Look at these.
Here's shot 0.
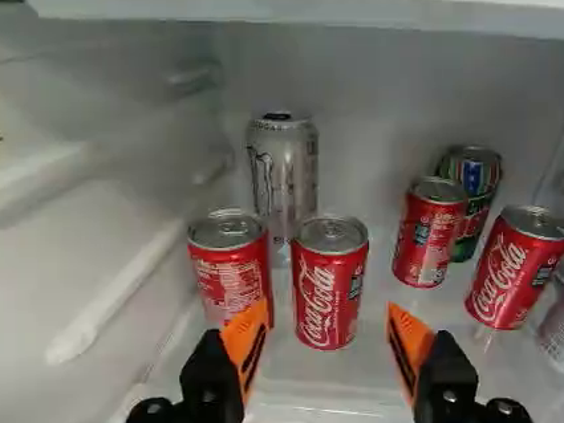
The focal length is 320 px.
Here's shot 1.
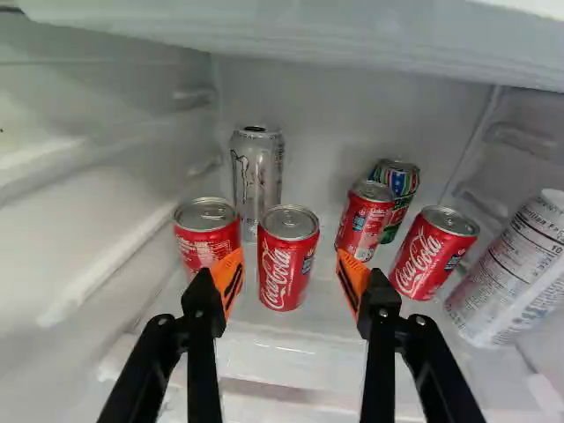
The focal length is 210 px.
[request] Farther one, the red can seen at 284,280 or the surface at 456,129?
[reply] The surface at 456,129
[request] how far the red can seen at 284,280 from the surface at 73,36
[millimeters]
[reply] Approximately 216 millimeters
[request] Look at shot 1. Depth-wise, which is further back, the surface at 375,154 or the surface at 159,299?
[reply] The surface at 375,154
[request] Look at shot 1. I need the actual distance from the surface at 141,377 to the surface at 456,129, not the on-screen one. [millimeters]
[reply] Approximately 399 millimeters
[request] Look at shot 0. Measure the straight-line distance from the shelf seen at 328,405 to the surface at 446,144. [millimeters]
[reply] Approximately 290 millimeters
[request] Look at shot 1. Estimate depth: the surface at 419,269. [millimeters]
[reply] Approximately 230 millimeters
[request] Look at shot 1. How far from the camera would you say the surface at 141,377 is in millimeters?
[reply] Approximately 89 millimeters
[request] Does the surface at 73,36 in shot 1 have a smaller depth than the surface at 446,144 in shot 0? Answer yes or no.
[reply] Yes
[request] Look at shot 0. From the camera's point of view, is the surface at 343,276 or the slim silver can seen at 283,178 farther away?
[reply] The slim silver can seen at 283,178
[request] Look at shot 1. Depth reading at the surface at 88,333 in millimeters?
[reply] Approximately 153 millimeters
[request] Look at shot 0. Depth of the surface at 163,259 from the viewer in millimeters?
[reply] Approximately 262 millimeters
